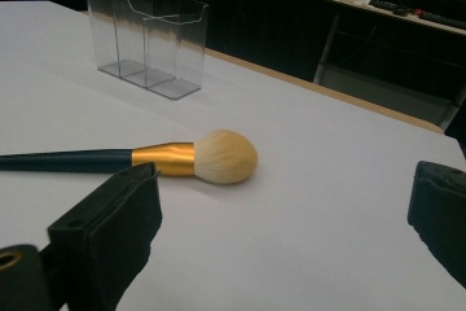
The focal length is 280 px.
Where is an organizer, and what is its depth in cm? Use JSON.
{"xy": [149, 44], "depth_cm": 30.7}
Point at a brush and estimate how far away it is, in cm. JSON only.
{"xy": [179, 158], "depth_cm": 21.6}
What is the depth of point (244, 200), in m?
0.221
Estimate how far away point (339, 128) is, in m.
0.358
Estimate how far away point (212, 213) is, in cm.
20.3
